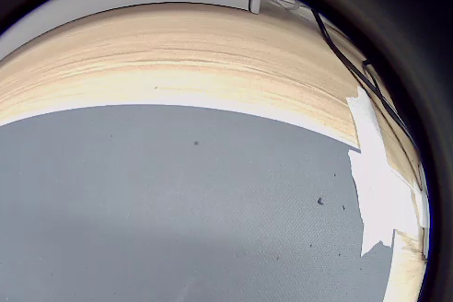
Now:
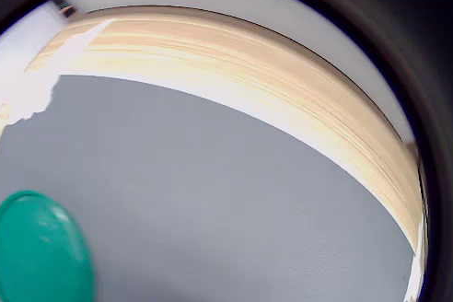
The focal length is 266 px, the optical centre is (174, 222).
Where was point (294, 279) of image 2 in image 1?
[6, 252]
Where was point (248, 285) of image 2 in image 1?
out of view
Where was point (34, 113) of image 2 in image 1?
out of view
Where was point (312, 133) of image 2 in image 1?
[21, 107]
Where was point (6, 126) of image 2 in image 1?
out of view
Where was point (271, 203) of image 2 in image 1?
out of view
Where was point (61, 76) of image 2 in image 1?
out of view
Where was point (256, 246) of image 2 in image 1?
out of view
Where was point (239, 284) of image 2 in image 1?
out of view
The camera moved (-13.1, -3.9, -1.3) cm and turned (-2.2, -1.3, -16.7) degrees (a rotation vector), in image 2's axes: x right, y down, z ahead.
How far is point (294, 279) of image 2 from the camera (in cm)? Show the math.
Match in image 1: (6, 252)
Lens distortion: too large to triangulate
Depth ≈ 10.8 cm
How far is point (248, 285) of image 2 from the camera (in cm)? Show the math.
Match in image 1: out of view, so can't triangulate
Depth ≈ 11.1 cm
